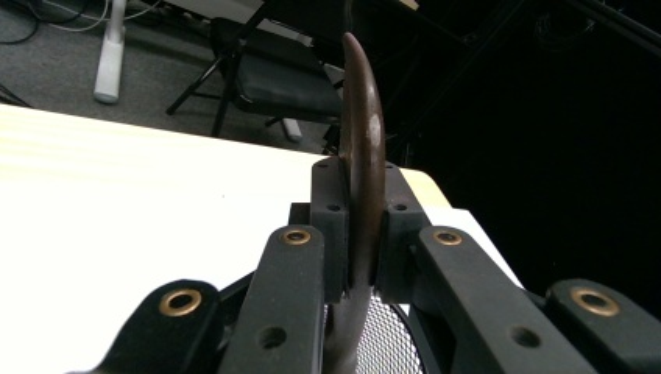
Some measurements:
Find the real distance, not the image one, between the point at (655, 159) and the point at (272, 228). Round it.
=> 1.06 metres.
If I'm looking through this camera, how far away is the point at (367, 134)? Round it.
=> 0.08 metres.
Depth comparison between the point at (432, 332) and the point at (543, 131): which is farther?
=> The point at (543, 131).
